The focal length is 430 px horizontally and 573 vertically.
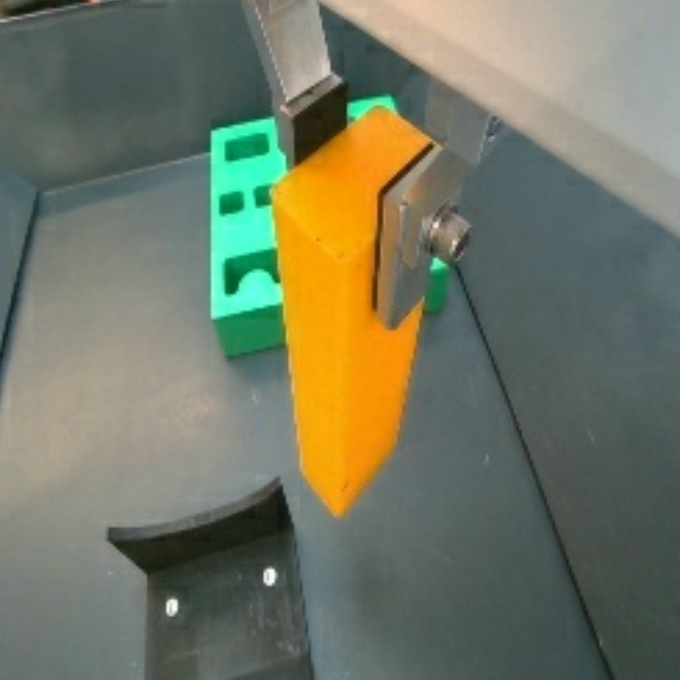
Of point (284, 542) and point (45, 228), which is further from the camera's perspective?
point (45, 228)

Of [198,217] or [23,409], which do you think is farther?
[198,217]

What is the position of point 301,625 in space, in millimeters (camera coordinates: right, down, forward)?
(-29, 161, 322)

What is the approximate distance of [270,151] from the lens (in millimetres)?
510

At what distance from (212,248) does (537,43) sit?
41.1 centimetres

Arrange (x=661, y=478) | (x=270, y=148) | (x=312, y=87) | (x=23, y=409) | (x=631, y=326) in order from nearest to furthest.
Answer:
(x=312, y=87) < (x=661, y=478) < (x=631, y=326) < (x=23, y=409) < (x=270, y=148)

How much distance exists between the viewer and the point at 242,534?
1.100 feet

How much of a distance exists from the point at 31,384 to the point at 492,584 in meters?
0.46

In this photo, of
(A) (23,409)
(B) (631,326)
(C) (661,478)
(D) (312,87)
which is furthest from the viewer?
(A) (23,409)

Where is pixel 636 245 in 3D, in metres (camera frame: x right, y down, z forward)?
(0.231, -0.055, 0.336)

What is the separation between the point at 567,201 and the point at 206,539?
0.37m

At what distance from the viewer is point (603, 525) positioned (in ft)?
1.05

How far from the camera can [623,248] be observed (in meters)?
0.34

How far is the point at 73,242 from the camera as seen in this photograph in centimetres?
52.8

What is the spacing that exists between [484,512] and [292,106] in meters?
0.31

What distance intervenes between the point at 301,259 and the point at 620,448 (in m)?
0.30

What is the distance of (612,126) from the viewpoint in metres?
0.06

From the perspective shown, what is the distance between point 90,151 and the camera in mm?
561

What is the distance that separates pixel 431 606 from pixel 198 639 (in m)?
0.18

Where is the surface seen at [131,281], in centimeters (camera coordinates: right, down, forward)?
(-24.0, -5.0, 49.4)

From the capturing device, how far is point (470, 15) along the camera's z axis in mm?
70

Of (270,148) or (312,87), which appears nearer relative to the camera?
(312,87)

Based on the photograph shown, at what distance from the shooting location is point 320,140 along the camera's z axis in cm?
14.3
